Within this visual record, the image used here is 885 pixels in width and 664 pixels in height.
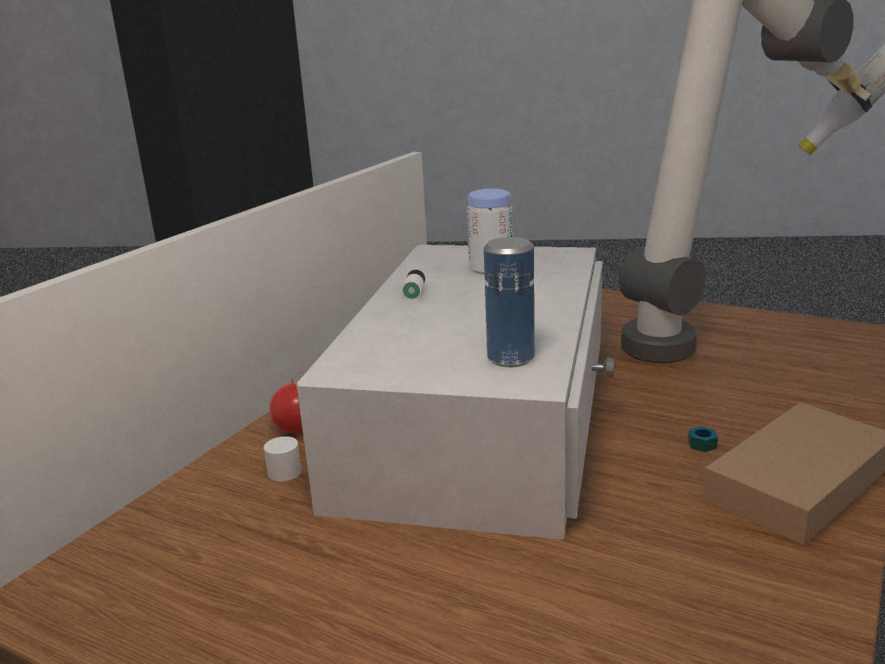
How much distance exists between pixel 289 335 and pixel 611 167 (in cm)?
286.1

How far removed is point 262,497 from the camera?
98.5 centimetres

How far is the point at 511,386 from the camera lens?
85.6 centimetres

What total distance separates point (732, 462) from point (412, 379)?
37.1cm

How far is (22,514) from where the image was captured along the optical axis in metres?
1.014

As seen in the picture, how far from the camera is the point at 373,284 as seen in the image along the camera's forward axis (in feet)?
5.302

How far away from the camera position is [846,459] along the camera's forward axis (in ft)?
3.014

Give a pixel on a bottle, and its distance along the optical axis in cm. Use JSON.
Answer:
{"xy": [847, 104], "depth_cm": 143.2}

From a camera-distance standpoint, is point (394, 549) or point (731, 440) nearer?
point (394, 549)

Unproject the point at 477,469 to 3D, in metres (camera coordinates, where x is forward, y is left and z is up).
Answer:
(0.872, -0.037, -0.146)

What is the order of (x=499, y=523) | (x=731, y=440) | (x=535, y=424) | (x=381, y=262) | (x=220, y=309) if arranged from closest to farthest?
(x=535, y=424) → (x=499, y=523) → (x=731, y=440) → (x=220, y=309) → (x=381, y=262)

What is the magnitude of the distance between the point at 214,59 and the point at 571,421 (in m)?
1.532

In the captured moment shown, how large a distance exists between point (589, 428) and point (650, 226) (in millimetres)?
349

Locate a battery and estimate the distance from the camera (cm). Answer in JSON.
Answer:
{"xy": [413, 284], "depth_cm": 110.5}

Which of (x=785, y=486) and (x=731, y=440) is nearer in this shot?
(x=785, y=486)

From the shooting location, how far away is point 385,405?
2.844ft

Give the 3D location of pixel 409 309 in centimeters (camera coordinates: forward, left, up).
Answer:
(108.1, 4.4, 3.0)

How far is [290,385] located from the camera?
3.658ft

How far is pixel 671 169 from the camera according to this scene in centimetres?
121.1
